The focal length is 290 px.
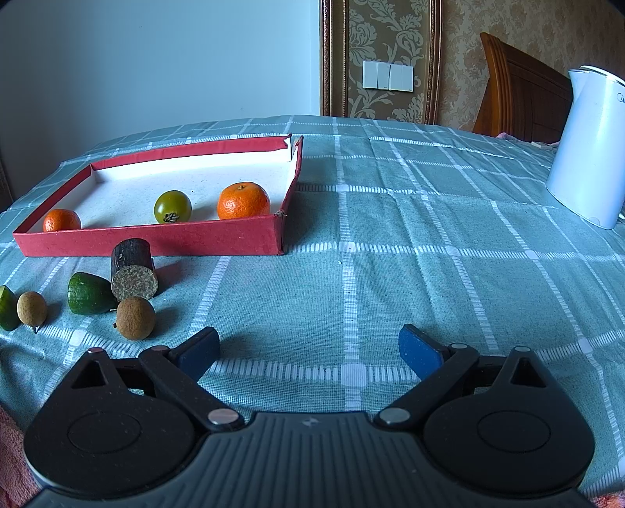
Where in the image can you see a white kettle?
(590, 149)

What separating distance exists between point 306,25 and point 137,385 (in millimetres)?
952

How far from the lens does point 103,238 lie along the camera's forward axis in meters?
0.198

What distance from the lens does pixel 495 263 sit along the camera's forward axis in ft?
0.686

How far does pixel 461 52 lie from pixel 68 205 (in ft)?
4.002

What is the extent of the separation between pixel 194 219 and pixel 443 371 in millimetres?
245

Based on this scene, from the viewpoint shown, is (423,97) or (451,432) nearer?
(451,432)

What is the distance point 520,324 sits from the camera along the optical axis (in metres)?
0.159

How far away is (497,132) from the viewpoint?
831mm

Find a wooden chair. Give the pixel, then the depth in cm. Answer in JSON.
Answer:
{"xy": [520, 94], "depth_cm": 77.5}

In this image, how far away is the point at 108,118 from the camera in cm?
68.9

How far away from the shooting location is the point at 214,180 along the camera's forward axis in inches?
12.67

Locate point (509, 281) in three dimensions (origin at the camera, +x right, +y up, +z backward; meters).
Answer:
(0.158, -0.017, -0.191)

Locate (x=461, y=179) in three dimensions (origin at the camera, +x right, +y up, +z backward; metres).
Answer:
(0.203, 0.107, -0.342)

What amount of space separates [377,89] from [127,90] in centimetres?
77.6

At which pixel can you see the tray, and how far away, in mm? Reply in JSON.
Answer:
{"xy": [156, 238], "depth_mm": 201}

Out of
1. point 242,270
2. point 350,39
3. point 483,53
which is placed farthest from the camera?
point 483,53

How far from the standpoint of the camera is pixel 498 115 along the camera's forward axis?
2.617 feet

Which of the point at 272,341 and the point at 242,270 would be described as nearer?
the point at 272,341

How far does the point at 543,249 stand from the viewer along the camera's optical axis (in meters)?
0.225
